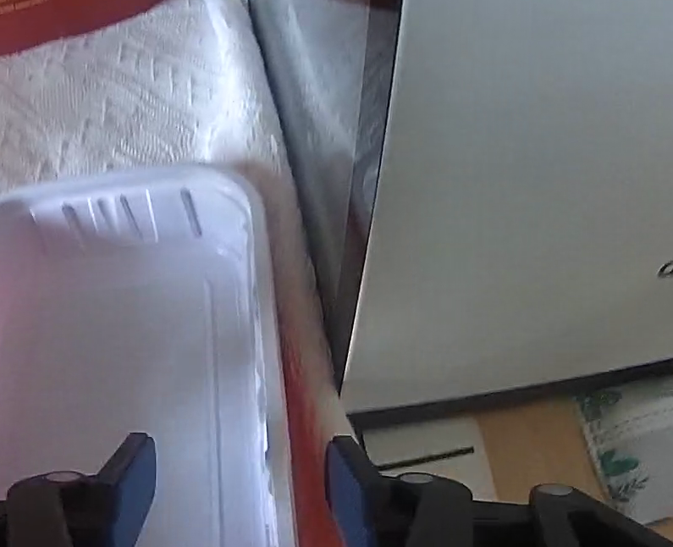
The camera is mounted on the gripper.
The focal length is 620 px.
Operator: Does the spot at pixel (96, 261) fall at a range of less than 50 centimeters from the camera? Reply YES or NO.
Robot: YES
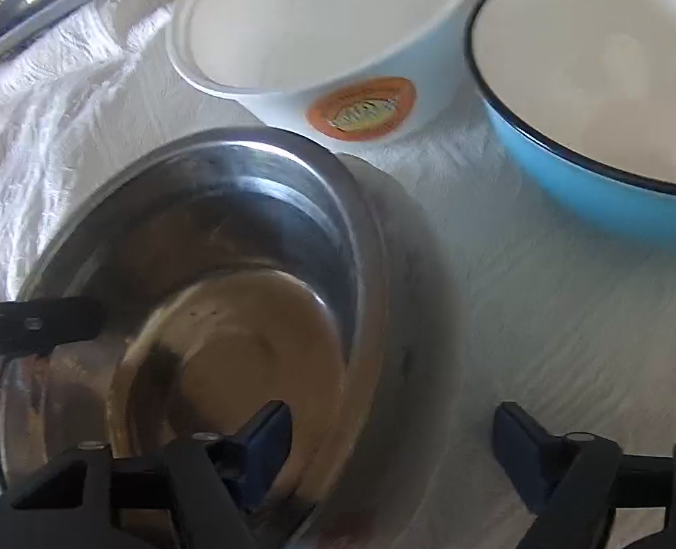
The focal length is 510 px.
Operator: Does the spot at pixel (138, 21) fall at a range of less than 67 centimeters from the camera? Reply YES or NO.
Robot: YES
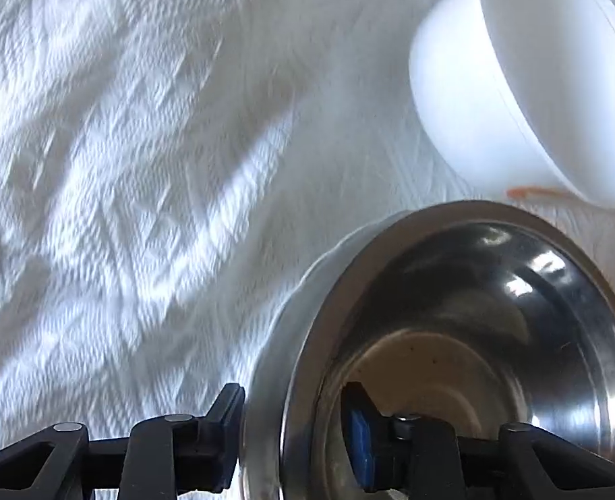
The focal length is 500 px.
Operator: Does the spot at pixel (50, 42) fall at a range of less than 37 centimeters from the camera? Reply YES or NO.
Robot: YES
